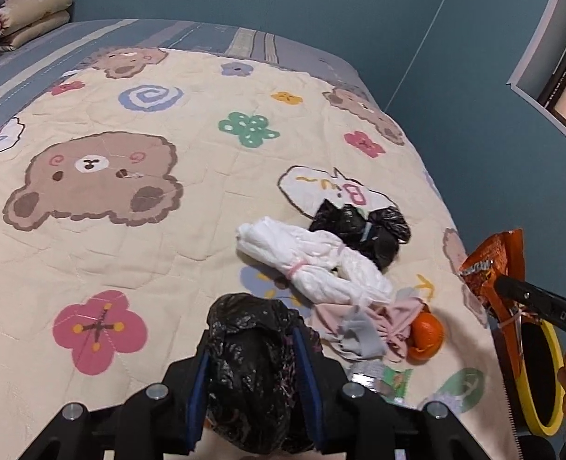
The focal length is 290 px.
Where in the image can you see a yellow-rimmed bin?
(552, 354)

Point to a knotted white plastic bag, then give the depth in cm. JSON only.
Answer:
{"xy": [314, 259], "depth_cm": 28.2}

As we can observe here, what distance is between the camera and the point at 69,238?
0.230 meters

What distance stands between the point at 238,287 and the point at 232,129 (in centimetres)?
26.7

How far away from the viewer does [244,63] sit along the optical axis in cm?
61.0

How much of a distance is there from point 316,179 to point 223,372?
1.119 feet

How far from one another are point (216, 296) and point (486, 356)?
1.179 ft

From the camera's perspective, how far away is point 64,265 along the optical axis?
0.693ft

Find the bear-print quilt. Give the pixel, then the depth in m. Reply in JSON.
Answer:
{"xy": [68, 237], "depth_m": 0.230}

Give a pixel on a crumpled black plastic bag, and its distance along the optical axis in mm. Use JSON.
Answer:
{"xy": [253, 368], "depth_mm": 93}

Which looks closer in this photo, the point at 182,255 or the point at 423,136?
the point at 182,255

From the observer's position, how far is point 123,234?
25.6 centimetres

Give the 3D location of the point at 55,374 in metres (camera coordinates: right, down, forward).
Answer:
(-0.170, 0.104, 0.142)

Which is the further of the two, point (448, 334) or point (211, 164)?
point (211, 164)

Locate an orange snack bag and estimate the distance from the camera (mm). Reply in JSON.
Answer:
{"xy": [495, 266], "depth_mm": 217}

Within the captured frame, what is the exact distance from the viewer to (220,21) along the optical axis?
127.5 centimetres

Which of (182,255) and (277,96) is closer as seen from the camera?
(182,255)

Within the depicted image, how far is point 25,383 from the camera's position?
0.124m

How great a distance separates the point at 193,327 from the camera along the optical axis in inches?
8.66

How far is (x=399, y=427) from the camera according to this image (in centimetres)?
5.9

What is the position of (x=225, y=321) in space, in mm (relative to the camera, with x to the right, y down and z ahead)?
(-23, 36, 108)

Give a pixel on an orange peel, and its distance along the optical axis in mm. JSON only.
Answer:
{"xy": [424, 337], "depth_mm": 251}

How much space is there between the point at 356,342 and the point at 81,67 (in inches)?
31.51
